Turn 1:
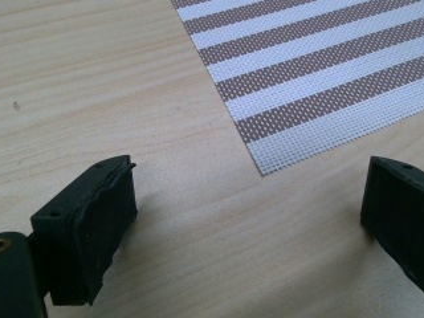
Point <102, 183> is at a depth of 77 millimeters.
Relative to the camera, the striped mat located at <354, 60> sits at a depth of 134 millimeters.
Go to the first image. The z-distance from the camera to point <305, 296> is 89 millimeters.
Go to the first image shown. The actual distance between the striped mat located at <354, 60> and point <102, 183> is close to 124 millimeters.
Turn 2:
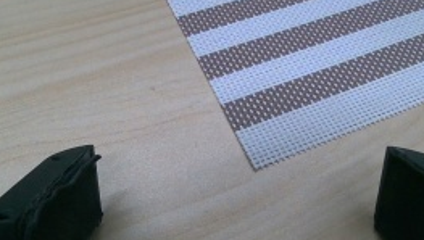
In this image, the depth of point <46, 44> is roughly 136 millimeters.
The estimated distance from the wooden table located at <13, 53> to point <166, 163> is 76 millimeters.
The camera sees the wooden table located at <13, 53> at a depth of 133 millimeters.
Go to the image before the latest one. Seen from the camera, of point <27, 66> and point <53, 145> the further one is point <27, 66>.
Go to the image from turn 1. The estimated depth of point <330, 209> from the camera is 101 millimeters.
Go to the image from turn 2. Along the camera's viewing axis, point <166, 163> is 110 millimeters out.
